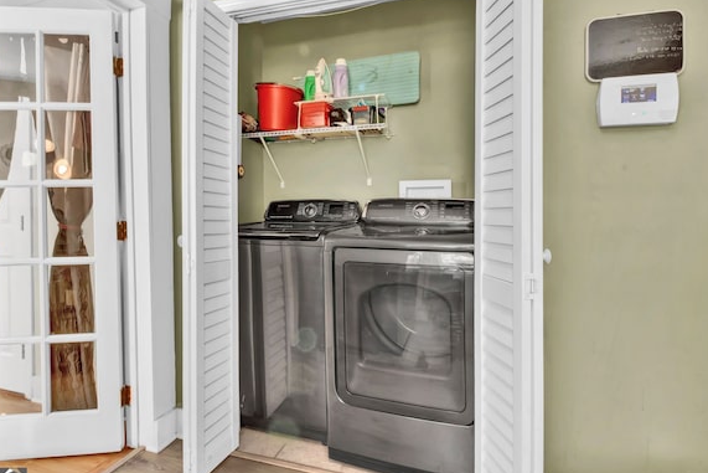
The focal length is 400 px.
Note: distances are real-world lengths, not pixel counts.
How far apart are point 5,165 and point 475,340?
2.23 meters

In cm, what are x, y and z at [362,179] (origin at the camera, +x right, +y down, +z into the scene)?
(5, -34, 241)

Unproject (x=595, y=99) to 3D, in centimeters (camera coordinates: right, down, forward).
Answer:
(91, -51, 153)

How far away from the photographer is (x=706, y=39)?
4.69ft

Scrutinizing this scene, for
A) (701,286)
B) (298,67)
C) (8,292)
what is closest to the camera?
(701,286)

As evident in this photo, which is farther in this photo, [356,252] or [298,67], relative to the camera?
[298,67]

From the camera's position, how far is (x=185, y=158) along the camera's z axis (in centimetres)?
167

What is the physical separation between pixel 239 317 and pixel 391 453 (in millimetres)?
962

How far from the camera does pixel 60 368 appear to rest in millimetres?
1891

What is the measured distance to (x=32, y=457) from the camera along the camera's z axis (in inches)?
72.8

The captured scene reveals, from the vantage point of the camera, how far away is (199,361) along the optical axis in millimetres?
1701

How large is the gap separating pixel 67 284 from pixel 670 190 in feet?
8.47

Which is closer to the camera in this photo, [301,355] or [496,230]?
[496,230]

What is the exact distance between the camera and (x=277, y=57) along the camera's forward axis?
99.6 inches

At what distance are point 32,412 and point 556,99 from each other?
266cm

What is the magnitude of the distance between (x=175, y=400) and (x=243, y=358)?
44cm

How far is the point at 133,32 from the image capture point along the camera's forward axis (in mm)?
1889

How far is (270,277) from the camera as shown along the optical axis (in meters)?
2.01

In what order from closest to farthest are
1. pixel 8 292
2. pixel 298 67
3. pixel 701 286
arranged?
pixel 701 286, pixel 8 292, pixel 298 67

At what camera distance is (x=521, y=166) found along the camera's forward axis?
1.31 meters

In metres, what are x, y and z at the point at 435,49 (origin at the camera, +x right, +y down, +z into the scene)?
(0.45, -1.04, 2.23)

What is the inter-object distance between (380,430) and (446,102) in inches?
66.9

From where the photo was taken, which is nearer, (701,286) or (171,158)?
(701,286)
